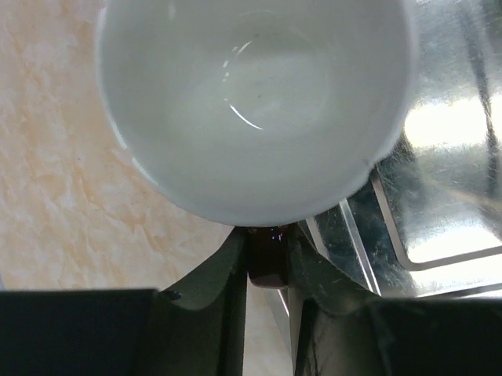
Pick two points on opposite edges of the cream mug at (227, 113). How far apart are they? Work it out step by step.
Real size: about 10.3 cm
Endpoints: (107, 113), (405, 113)
Apparent size = 405 - 107 = 298 px
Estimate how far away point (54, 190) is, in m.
0.260
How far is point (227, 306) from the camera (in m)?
0.079
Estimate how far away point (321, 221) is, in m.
0.206
